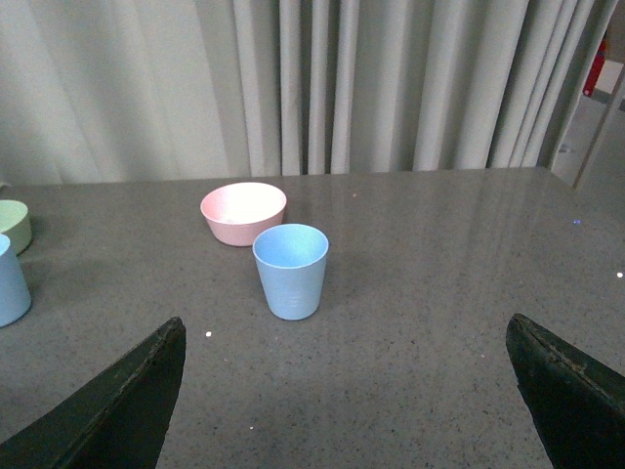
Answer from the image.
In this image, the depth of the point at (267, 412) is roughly 0.327 m.
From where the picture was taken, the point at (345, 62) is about 0.608 m away.
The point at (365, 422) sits 0.318 m from the camera.
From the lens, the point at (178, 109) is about 0.663 m away.
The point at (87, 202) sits 0.656 m from the camera.
